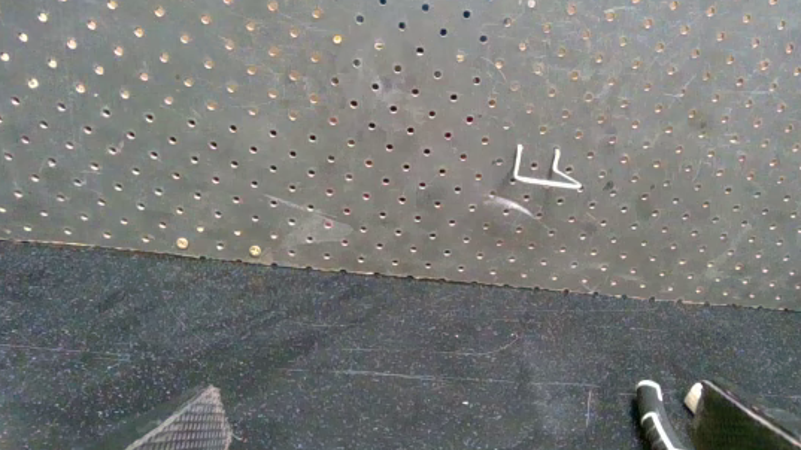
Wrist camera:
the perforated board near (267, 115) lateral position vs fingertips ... left: 134 millimetres
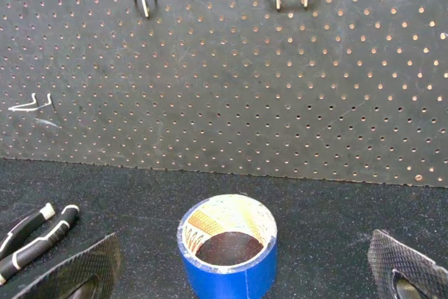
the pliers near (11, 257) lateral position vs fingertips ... left: 239 millimetres
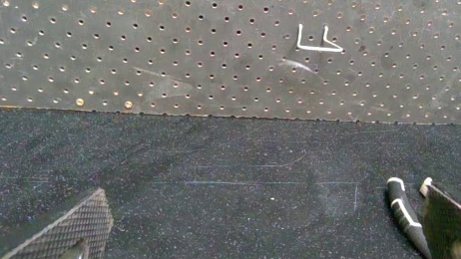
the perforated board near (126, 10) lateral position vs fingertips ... left: 144 millimetres
